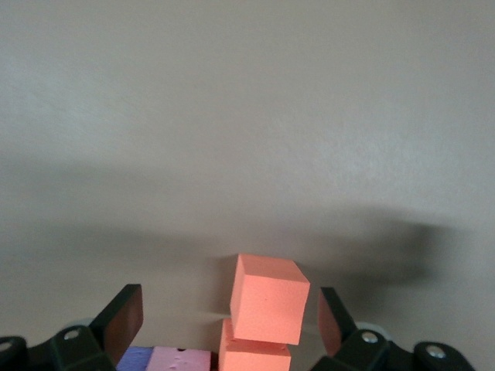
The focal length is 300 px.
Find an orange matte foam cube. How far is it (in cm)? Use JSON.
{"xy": [271, 290], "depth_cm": 25.7}
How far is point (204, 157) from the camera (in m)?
0.30
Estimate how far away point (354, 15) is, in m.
0.31
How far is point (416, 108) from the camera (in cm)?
32.1
